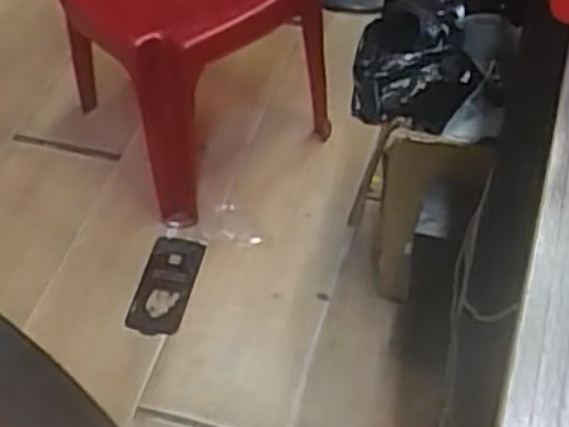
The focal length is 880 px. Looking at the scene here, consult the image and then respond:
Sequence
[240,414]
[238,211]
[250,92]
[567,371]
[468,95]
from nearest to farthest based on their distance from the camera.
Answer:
1. [567,371]
2. [468,95]
3. [240,414]
4. [238,211]
5. [250,92]

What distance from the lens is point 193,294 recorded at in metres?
1.21

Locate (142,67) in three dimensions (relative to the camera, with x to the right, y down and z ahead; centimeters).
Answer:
(-18.3, -18.8, 113.1)

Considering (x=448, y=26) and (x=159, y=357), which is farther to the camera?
(x=159, y=357)

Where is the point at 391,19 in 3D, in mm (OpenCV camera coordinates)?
(123, -222, 1000)

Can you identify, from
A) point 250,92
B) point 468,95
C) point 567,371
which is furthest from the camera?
point 250,92

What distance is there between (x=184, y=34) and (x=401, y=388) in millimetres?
511

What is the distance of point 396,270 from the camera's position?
112.9 cm

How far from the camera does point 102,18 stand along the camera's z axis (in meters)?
1.12

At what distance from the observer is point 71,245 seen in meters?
1.29

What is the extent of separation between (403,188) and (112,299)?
0.44m

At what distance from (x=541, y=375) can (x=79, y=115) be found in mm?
1226

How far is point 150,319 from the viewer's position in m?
1.18

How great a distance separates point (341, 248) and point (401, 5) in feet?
1.21

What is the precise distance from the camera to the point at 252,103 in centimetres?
141.0

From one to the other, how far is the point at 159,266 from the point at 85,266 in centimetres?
11.1

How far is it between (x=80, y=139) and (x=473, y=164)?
27.04 inches

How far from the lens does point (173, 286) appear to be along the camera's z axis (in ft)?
3.98

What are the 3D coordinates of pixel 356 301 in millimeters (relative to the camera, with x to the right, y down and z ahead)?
(95, 117, 1187)

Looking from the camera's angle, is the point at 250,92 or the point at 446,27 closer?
the point at 446,27

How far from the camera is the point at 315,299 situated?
1203 mm

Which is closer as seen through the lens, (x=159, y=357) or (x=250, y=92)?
(x=159, y=357)

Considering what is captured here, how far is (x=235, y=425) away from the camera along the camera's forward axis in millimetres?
1086
